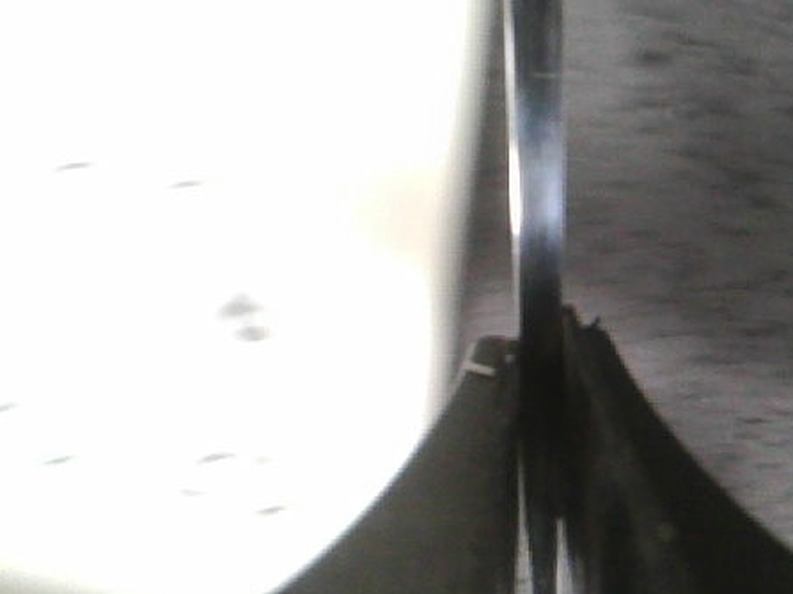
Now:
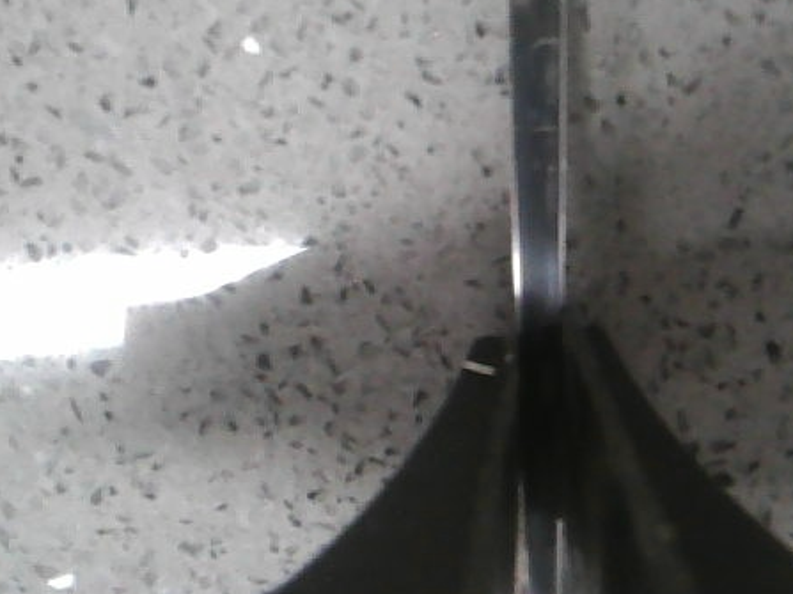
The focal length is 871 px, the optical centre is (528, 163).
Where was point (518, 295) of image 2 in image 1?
moved
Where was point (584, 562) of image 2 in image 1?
on the gripper
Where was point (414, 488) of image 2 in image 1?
on the gripper
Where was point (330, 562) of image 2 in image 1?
on the gripper
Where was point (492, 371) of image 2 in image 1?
on the gripper
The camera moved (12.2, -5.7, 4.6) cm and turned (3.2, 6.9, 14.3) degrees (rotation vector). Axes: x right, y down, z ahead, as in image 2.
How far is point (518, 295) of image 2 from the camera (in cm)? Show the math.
In image 1: it moved, so can't triangulate
Estimated depth: about 12.3 cm
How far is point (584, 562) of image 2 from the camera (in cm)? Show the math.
In image 1: it moves with the camera, so can't triangulate
Estimated depth: about 9.5 cm
